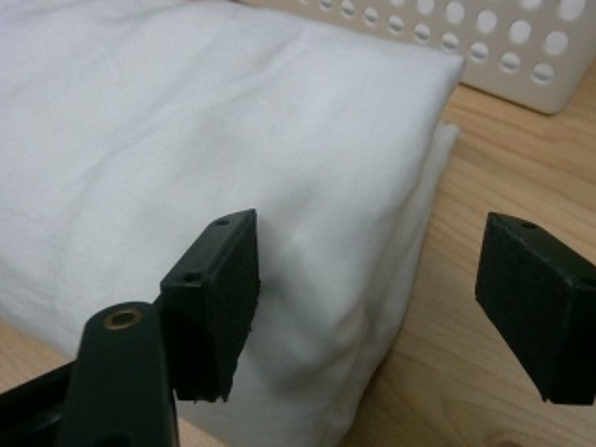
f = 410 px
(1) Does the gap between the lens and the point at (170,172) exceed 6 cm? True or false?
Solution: true
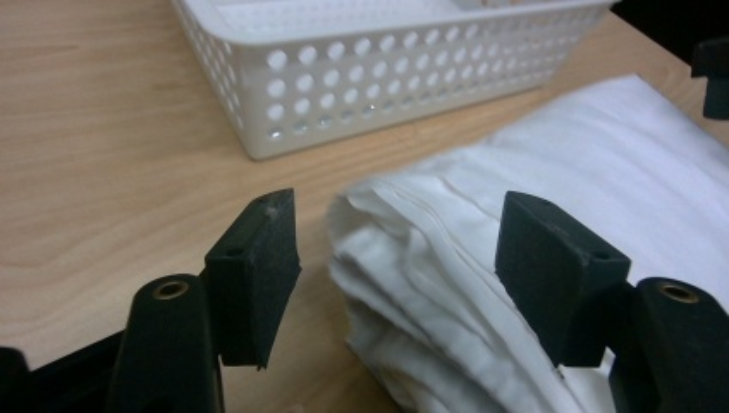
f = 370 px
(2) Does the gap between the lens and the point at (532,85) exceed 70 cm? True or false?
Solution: false
